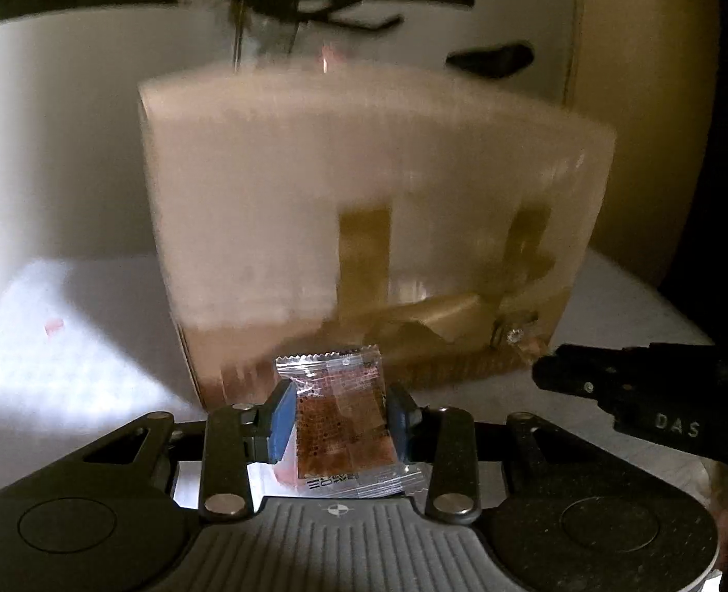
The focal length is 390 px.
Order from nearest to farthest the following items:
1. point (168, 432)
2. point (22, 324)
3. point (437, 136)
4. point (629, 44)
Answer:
point (168, 432) → point (437, 136) → point (22, 324) → point (629, 44)

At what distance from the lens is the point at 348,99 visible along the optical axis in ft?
0.505

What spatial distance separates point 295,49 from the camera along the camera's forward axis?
1.190 meters

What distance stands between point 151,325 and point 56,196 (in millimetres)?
874

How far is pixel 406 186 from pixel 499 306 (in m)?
0.119

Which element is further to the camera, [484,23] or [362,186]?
[484,23]

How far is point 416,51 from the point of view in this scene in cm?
107.0

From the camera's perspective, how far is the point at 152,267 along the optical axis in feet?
1.451

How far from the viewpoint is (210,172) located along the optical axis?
153 millimetres

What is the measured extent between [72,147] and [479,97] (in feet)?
3.778

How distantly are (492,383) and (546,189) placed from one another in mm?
179

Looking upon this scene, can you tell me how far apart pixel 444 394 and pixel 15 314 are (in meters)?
0.479

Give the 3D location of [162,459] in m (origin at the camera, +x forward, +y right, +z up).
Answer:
(0.070, -0.043, -0.035)

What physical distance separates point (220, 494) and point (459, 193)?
0.176 m

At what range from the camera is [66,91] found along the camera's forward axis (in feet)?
2.369

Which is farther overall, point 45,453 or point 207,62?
point 207,62

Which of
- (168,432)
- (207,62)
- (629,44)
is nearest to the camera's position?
(168,432)

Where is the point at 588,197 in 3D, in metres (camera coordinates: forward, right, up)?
(0.223, 0.152, 0.065)

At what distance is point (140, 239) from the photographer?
3.916 ft

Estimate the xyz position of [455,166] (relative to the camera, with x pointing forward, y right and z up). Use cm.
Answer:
(18.3, 4.6, 6.5)

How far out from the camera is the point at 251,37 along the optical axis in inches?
49.25

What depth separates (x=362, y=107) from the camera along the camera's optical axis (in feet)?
0.516

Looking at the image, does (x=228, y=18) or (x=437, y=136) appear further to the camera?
(x=228, y=18)
